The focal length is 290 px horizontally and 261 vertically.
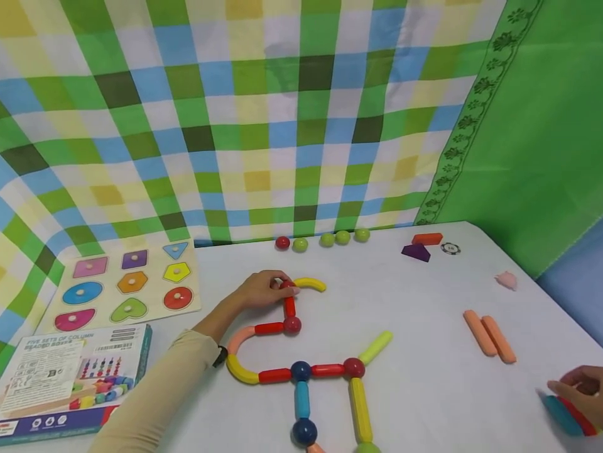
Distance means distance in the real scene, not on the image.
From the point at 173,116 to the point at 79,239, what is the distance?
1.320 feet

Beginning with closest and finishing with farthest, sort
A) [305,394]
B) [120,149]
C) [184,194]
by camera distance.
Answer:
[305,394]
[120,149]
[184,194]

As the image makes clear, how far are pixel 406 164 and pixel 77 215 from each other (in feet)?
2.335

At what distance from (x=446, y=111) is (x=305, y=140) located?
0.261 m

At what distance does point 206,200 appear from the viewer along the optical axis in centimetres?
62.8

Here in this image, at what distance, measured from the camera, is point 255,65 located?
0.440 m

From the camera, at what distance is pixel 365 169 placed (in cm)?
62.1

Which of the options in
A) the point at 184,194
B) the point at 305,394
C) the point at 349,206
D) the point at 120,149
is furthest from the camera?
the point at 349,206

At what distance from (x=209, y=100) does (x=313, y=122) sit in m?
0.182

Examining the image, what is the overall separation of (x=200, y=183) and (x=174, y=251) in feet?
0.679

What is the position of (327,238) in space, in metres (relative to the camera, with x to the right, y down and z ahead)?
(0.059, 0.031, 0.712)

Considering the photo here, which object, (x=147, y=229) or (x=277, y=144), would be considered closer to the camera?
(x=277, y=144)

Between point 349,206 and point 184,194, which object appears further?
point 349,206

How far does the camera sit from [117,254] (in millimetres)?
664

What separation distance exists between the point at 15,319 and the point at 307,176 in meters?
0.627

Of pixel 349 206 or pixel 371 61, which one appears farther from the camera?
pixel 349 206

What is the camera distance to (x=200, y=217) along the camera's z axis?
0.666 metres

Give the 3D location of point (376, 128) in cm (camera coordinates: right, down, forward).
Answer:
(13.3, -19.6, 55.5)

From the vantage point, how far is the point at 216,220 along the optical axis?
0.673 m

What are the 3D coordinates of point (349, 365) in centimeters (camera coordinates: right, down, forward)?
(7.6, 24.7, 48.6)

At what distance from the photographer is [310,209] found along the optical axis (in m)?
0.683

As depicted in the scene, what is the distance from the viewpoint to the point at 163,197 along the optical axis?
0.598 m

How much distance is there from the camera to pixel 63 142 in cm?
46.2
